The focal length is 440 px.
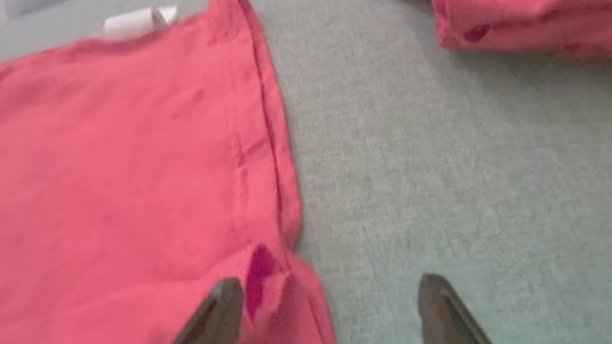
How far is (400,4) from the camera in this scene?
0.240 m

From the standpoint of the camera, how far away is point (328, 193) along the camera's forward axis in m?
0.170

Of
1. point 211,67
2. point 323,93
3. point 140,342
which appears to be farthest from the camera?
point 211,67

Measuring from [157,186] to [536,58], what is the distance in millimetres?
169

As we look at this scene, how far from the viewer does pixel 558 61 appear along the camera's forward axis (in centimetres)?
19.2

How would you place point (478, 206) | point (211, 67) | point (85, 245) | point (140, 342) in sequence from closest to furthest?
point (140, 342) < point (478, 206) < point (85, 245) < point (211, 67)

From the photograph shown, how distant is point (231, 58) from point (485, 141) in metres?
0.127

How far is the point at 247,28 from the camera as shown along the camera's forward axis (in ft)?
0.791

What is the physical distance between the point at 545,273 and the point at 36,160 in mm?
223

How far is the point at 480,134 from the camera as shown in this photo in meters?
0.175

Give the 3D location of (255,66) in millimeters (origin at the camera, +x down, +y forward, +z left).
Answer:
(-48, 220, 23)

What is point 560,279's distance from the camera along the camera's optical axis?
0.133m

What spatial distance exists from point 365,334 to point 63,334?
0.101m

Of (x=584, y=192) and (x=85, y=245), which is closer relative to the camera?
(x=584, y=192)

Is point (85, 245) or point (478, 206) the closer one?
point (478, 206)

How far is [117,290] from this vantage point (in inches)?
6.24

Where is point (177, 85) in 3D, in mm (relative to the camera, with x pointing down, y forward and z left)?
(-40, 225, 61)

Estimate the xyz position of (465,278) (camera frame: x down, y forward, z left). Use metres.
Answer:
(0.035, 0.140, -0.052)

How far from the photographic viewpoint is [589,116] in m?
0.171

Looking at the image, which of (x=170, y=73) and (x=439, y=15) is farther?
(x=170, y=73)

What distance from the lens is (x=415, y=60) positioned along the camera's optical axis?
20.9cm

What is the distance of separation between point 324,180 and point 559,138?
9.0cm

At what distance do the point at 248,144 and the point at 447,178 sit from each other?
80mm
